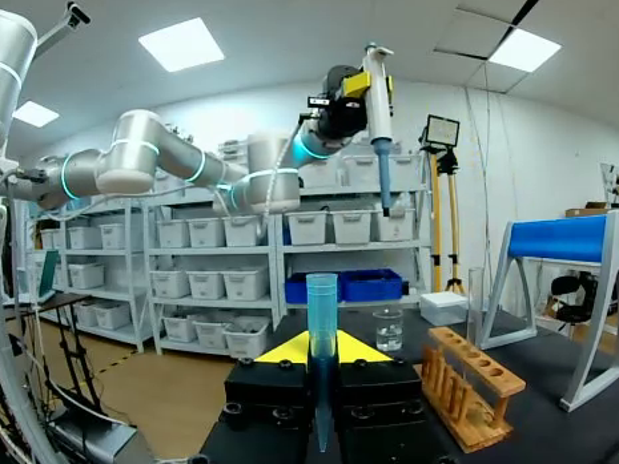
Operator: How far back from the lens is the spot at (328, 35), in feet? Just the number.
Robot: 6.2
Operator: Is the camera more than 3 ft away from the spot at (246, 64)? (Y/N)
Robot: Y
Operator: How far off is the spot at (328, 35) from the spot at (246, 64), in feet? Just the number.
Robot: 2.7
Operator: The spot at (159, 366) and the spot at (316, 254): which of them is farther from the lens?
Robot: spot at (316, 254)
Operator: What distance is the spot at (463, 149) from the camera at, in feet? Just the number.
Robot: 8.2
